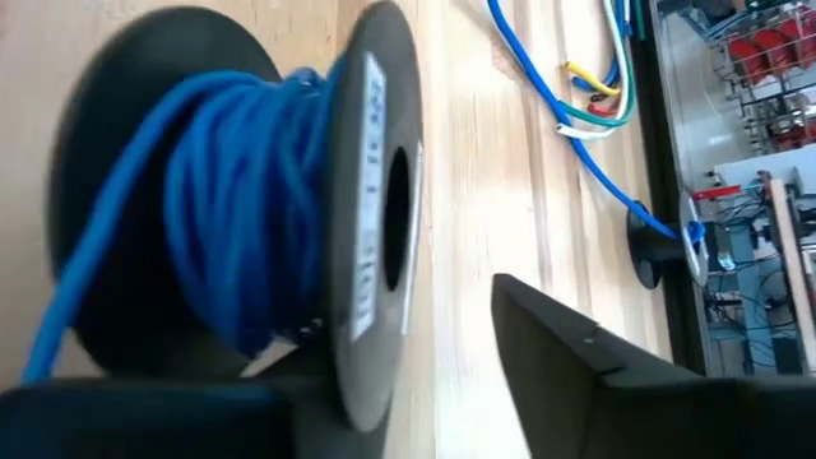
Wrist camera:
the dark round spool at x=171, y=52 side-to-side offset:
left: 2.5 in
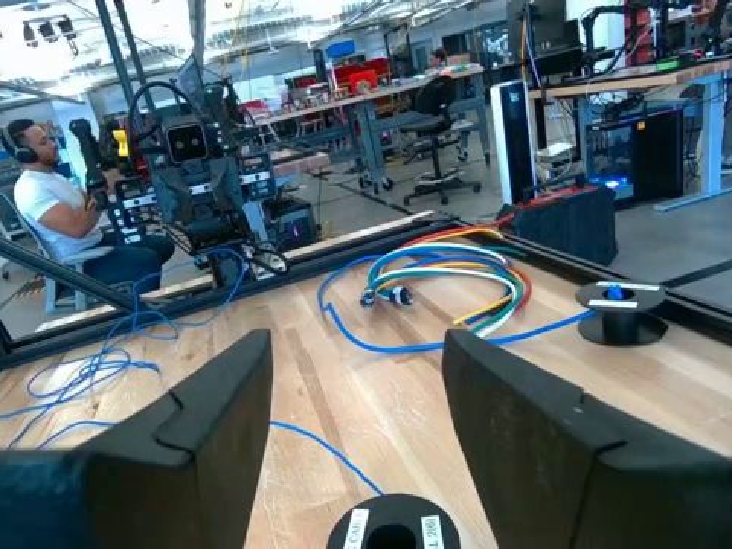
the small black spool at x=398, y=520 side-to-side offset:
right: 1.3 in
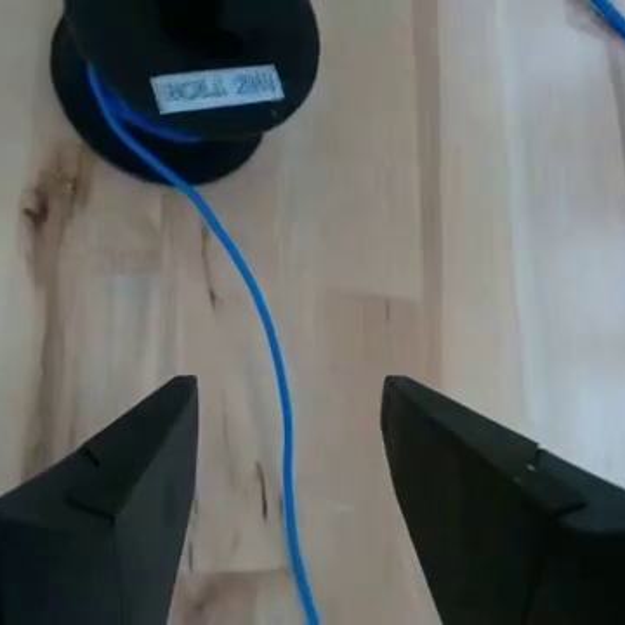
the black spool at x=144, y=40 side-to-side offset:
left: 1.3 in
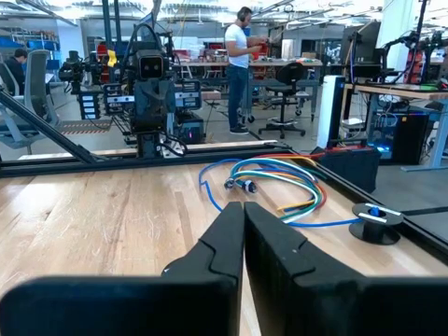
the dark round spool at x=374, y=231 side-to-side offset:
right: 8.8 in
